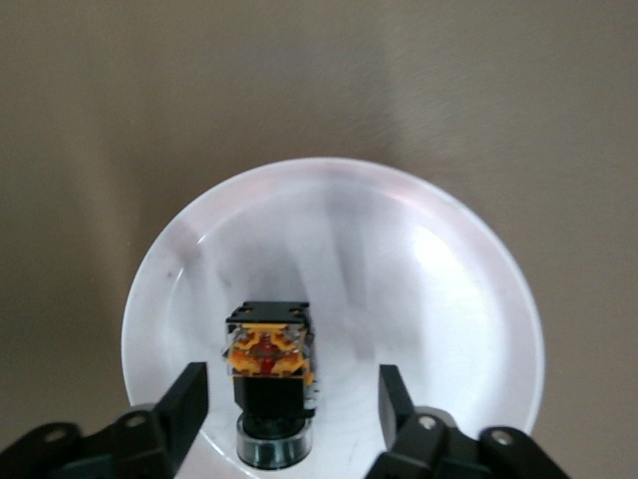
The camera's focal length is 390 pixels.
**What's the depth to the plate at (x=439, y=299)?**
about 171 millimeters

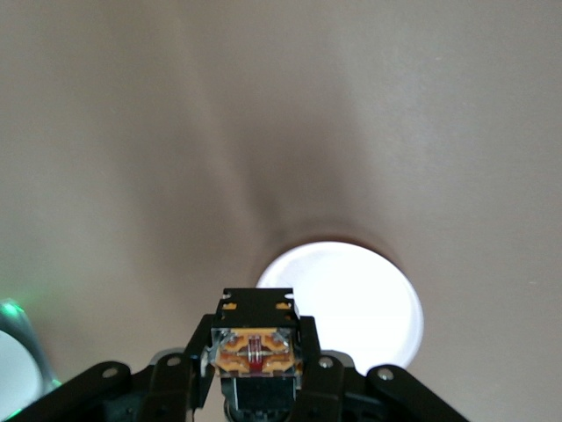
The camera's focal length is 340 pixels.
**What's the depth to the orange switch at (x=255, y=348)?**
about 127 millimeters

